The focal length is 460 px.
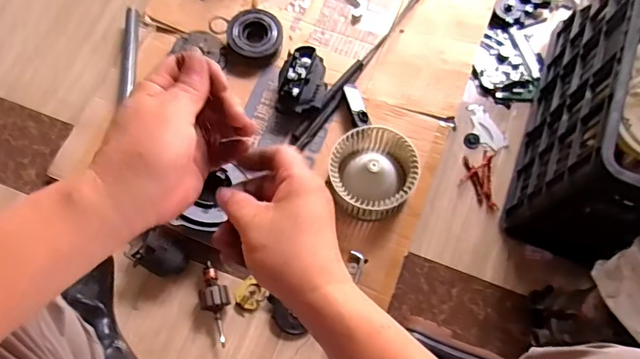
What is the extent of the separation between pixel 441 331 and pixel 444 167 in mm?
314

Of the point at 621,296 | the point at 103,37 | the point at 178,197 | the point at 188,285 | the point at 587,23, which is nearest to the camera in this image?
the point at 178,197

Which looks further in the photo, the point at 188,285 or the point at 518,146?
the point at 518,146

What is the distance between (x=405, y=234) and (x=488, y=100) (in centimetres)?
33.4

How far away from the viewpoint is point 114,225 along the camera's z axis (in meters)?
0.282

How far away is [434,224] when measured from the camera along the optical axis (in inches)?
32.61

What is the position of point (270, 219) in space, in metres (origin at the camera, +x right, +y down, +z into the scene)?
(-0.034, 0.027, 0.306)

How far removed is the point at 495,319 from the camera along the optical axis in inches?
30.40

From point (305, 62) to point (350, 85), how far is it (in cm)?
9.6

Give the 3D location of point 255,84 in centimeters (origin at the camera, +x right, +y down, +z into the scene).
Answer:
(-12.5, -17.7, 89.3)

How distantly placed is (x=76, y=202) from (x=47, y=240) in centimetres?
2.8

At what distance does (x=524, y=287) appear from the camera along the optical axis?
810 mm

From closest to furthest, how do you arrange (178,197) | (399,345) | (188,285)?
(399,345), (178,197), (188,285)

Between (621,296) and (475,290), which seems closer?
(621,296)

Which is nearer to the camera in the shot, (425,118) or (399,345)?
(399,345)

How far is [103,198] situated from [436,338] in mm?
569

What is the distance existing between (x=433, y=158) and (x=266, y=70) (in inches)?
13.98

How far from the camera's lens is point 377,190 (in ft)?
2.465

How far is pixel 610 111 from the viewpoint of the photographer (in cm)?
60.7

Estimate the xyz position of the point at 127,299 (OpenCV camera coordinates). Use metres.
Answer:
(-0.321, 0.200, 0.734)

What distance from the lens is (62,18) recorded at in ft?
3.116

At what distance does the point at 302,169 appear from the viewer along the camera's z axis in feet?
1.081

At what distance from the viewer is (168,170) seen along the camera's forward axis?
0.293 m
